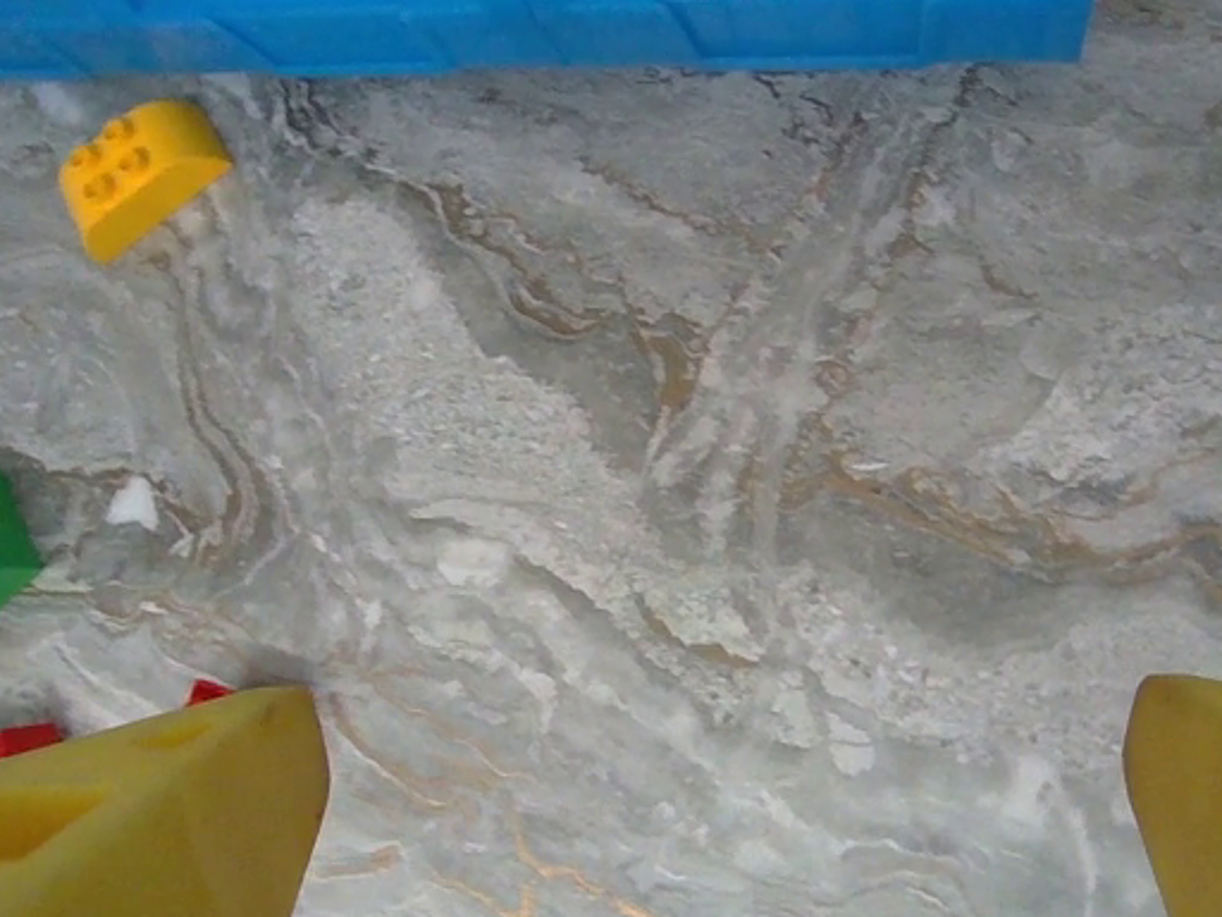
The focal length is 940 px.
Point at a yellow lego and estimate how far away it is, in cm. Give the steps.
Position in the image: (153, 158)
Opposite edges: (74, 219), (206, 117)
Span in pixels = √((206 − 74)² + (219 − 117)²) = 167 px
Real span ≈ 6.0 cm
Distance = focal length × real span / span in pixels = 940 × 6.0 / 167 = 33.8 cm
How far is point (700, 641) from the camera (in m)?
0.266
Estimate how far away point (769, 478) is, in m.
0.272
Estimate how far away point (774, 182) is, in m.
0.294
